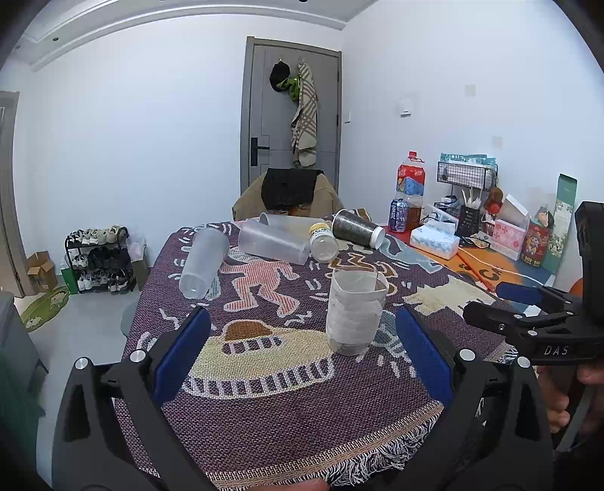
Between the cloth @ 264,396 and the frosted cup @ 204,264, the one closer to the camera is the cloth.
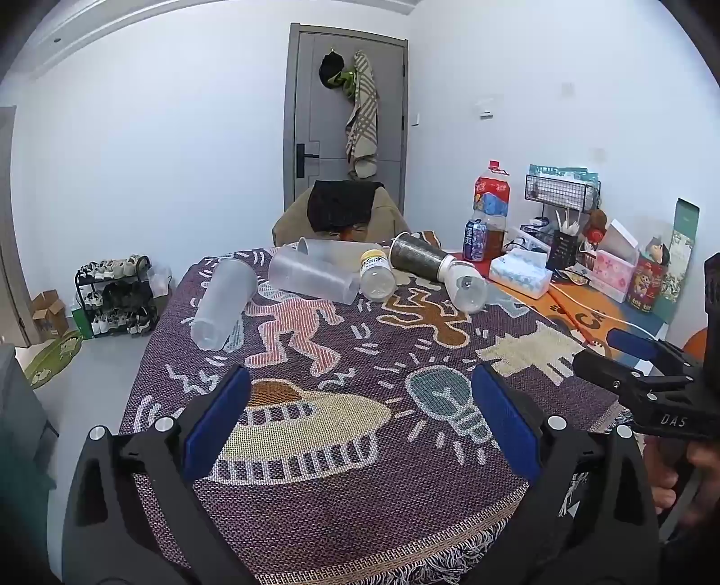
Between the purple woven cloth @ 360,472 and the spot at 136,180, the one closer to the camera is the purple woven cloth @ 360,472.
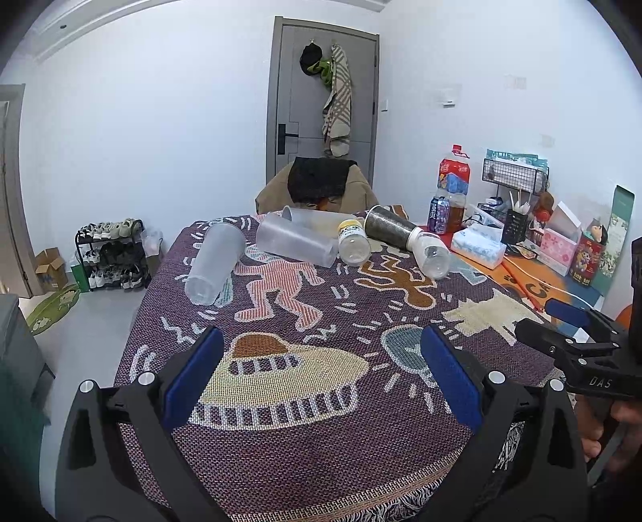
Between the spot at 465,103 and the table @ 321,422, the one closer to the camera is the table @ 321,422.
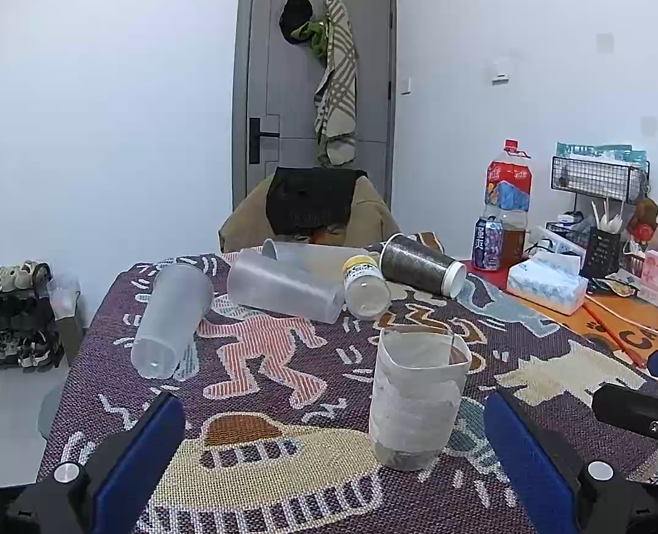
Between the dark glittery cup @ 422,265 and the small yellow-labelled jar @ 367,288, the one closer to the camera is the small yellow-labelled jar.
